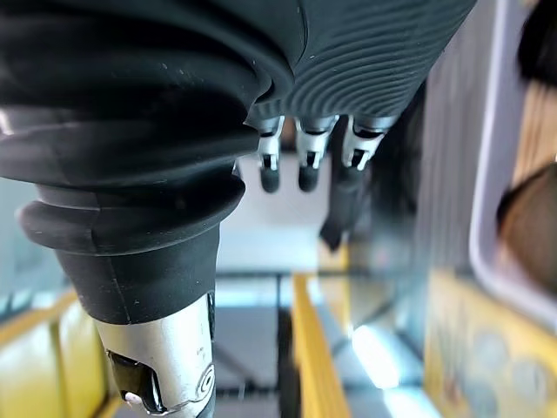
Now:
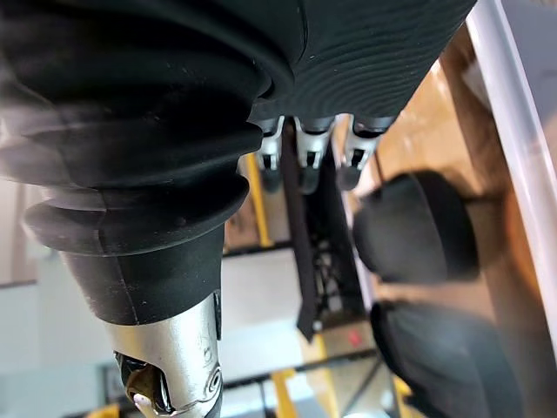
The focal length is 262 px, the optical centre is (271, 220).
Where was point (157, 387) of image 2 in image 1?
on the gripper
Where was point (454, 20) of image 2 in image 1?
on the gripper
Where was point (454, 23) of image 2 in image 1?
on the gripper
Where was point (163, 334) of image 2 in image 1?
on the gripper
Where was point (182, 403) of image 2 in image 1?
on the gripper
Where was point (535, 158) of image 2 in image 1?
out of view
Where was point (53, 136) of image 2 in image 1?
on the gripper
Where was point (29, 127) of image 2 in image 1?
on the gripper
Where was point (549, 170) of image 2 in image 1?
out of view
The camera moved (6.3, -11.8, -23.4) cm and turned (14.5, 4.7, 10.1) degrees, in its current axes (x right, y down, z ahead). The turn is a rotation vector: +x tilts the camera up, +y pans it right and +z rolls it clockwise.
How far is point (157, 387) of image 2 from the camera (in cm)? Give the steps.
Same point in image 1: it moves with the camera, so can't triangulate
Depth by eye ~ 8.3 cm
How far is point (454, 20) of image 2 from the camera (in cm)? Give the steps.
Same point in image 1: it moves with the camera, so can't triangulate
Depth by eye ~ 6.2 cm
